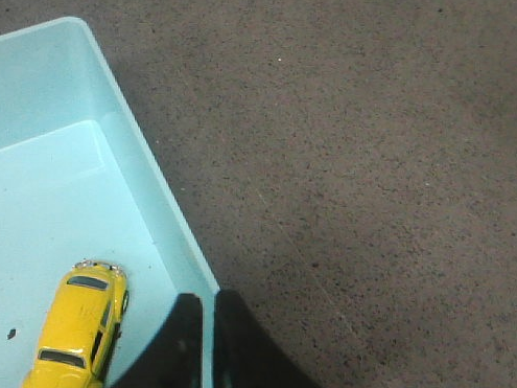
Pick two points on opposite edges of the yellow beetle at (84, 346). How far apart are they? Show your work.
Real size ≈ 4.4 cm
Edges: (41, 331), (108, 355)
Size in the image = √((108 − 41)² + (355 − 331)²) = 71 px
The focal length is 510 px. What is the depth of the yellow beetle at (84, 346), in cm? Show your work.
Distance = focal length × real size ÷ size in the image = 510 × 4.4 ÷ 71 = 31.6 cm
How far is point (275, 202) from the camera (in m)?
0.404
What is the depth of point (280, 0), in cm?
51.0
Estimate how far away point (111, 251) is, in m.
0.376
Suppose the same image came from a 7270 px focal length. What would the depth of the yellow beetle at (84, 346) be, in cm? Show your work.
Distance = focal length × real size ÷ size in the image = 7270 × 4.4 ÷ 71 = 450.5 cm
